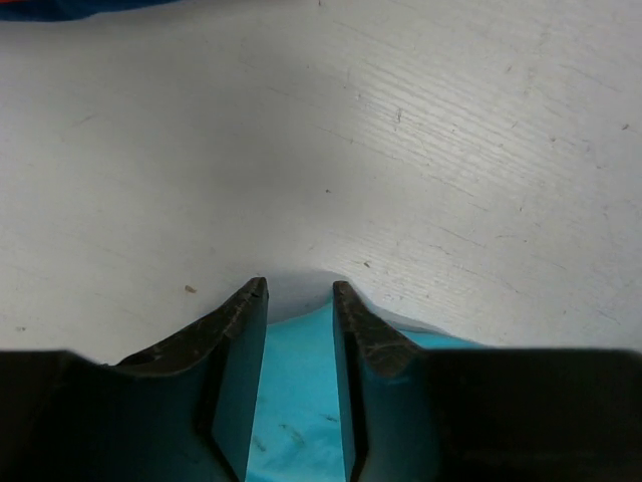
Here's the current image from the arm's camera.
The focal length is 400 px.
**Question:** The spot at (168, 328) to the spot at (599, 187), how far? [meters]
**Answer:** 0.257 meters.

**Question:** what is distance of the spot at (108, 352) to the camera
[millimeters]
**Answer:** 254 millimeters.

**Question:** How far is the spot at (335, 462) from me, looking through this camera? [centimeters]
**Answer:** 26.0 centimeters.

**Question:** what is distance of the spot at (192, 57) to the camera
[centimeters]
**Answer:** 19.6 centimeters.

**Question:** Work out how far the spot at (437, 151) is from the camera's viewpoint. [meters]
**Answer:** 0.202 meters.

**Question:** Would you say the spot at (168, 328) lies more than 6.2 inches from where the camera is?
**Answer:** Yes.

